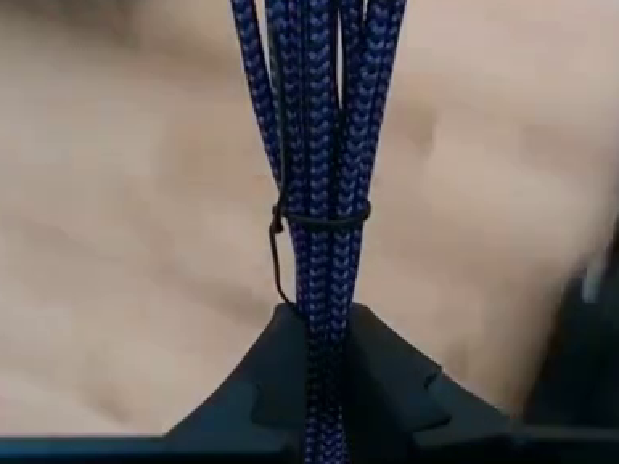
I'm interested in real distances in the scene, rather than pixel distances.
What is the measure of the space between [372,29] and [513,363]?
0.936ft

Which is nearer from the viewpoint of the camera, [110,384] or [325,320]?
[325,320]

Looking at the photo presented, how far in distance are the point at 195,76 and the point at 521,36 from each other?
207 mm

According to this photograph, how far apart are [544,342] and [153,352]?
236 millimetres

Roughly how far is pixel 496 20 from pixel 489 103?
55mm

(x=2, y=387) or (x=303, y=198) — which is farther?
(x=2, y=387)

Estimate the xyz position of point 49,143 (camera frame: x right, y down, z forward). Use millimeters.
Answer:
(-165, -56, 319)

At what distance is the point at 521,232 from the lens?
0.33 metres

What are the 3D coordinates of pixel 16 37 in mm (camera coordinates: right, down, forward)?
(-189, -126, 323)

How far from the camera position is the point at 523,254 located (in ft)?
1.07

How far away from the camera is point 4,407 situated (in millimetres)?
307

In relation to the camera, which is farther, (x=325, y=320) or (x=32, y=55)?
(x=32, y=55)

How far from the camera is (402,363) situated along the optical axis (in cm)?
7.9

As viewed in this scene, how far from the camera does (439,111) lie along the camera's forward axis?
0.33 meters

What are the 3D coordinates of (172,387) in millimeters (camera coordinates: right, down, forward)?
(-83, 95, 312)

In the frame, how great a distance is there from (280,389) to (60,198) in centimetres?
29.5

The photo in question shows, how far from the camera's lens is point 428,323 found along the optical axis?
0.32m

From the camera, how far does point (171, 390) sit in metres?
0.31

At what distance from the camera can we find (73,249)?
315mm

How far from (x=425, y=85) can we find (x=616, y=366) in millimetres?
188

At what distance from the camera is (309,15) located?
8.0 centimetres
